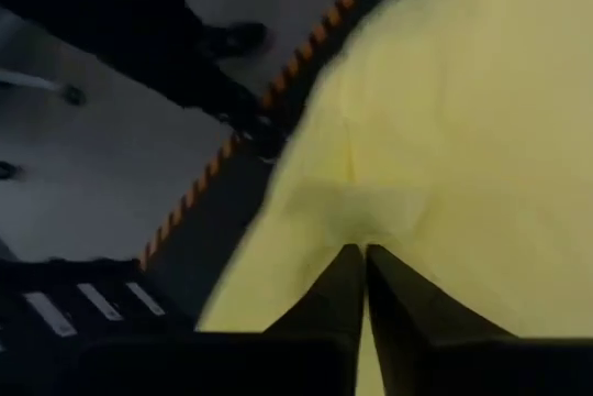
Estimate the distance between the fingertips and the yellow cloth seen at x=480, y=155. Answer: About 6.2 cm from the yellow cloth seen at x=480, y=155.
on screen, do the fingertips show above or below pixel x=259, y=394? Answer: The fingertips appear above pixel x=259, y=394 in the photo.
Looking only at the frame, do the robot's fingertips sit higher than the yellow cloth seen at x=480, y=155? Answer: No.
